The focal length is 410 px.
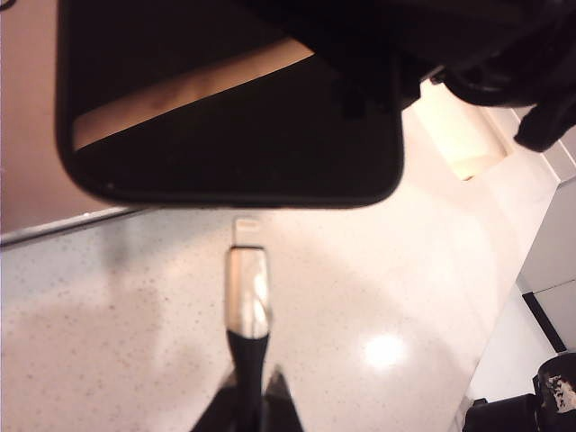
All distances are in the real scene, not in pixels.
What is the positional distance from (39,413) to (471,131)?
2.307 feet

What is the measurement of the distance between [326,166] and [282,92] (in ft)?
0.065

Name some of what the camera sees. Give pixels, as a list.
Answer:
- silvery plug (247, 292)

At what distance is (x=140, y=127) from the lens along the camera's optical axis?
8.0 centimetres

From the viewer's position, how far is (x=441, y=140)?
1.858ft

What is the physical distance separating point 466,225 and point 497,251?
65mm

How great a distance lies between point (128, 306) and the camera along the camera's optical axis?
0.557ft

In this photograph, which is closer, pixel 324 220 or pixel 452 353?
pixel 324 220

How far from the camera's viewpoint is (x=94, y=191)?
3.00 inches

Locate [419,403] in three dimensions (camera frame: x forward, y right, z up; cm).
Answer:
(27.0, 8.1, -12.3)

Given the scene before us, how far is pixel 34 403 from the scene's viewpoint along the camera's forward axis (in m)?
0.134

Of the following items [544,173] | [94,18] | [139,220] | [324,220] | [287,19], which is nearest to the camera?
[94,18]

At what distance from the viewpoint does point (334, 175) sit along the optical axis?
0.308 ft

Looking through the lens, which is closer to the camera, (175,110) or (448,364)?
(175,110)

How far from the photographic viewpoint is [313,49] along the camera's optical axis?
100 mm

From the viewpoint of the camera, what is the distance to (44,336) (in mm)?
145

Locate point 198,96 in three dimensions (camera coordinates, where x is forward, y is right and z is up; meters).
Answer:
(0.087, -0.021, 0.026)

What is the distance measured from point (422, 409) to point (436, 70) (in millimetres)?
222
